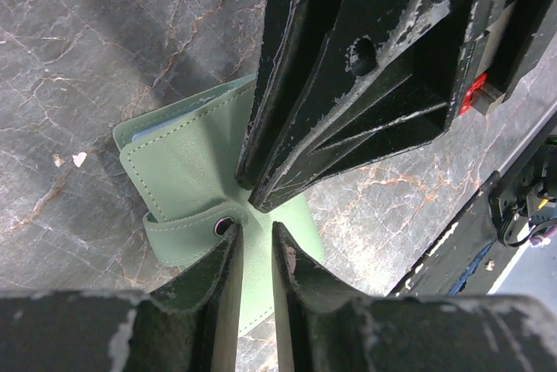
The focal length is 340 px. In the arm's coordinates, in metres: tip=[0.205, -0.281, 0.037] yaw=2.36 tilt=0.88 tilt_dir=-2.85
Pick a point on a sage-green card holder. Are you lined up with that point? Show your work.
Sage-green card holder: at (178, 142)
Where the gripper would land if lowered vertically: (225, 215)
Offset right in the image ≈ -0.032 m
Offset up in the image ≈ 0.038 m
Image right, in the arm's axes = (cos(yaw), sin(yaw)) = (cos(2.36), sin(2.36)) = (-0.710, 0.704)
Image up, in the arm's axes = (-sin(yaw), cos(yaw)) = (-0.704, -0.710)
Move = offset right * image right + offset up * image up = -0.032 * (-0.710, 0.704) + 0.038 * (-0.704, -0.710) = (-0.004, -0.050) m
Target = tip + move = (0.205, -0.281) + (-0.004, -0.050) = (0.201, -0.331) m
Distance to move = sqrt((-0.004)^2 + (-0.050)^2) = 0.050 m
Lined up (within 0.02 m)? 0.050 >= 0.02, so no
